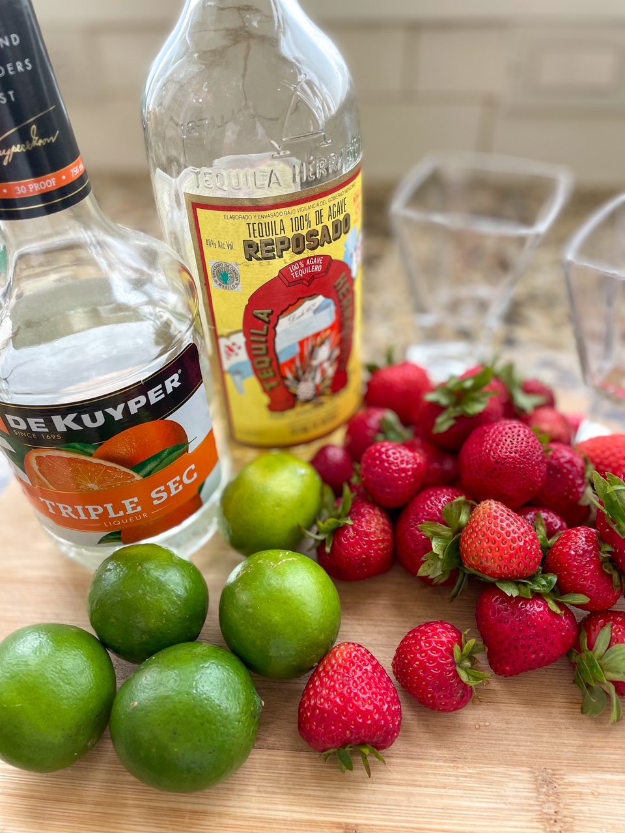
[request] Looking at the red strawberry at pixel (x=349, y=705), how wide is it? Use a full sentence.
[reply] The real width of the red strawberry at pixel (x=349, y=705) is roughly 1.4 inches.
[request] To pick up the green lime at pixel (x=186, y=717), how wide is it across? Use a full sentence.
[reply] The estimated width of the green lime at pixel (x=186, y=717) is 2.1 inches.
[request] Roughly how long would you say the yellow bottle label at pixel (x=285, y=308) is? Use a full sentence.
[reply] The maximum extent of the yellow bottle label at pixel (x=285, y=308) is roughly 4.1 inches.
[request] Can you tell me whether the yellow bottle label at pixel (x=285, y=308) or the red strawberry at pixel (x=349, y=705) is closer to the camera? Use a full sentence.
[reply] Comparing how far the yellow bottle label at pixel (x=285, y=308) and the red strawberry at pixel (x=349, y=705) are from the camera, the nearer is the red strawberry.
